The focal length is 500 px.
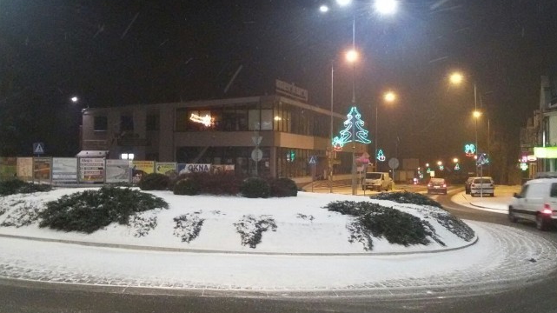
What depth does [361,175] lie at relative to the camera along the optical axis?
47.9m

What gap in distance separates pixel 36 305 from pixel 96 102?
54.2 m

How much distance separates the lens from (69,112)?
63258mm

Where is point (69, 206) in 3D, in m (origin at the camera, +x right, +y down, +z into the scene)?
(-5.37, 1.28, 13.50)

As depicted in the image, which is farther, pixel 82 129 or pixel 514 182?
pixel 514 182

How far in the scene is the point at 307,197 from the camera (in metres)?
16.2

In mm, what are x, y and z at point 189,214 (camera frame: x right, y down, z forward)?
(-2159, 1412, 12594)

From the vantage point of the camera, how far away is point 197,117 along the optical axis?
168ft

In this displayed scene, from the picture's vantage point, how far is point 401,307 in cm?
720

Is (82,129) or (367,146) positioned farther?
(367,146)

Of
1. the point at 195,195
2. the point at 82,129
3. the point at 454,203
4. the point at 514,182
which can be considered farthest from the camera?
the point at 514,182

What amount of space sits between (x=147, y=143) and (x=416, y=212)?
45055mm

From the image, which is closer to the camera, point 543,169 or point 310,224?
point 310,224

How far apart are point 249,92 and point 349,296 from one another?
43650 millimetres

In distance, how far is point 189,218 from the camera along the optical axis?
12.4 meters

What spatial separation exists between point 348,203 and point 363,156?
43.3 feet

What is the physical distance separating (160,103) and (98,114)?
29.9ft

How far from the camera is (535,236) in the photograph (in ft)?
51.6

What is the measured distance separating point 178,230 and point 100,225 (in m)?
2.10

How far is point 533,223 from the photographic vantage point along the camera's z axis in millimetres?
19364

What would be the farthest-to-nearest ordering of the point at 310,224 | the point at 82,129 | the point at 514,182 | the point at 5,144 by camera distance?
the point at 514,182, the point at 82,129, the point at 5,144, the point at 310,224

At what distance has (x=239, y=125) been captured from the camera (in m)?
51.0

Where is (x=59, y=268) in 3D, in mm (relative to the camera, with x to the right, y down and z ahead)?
(-4039, 2062, 9710)
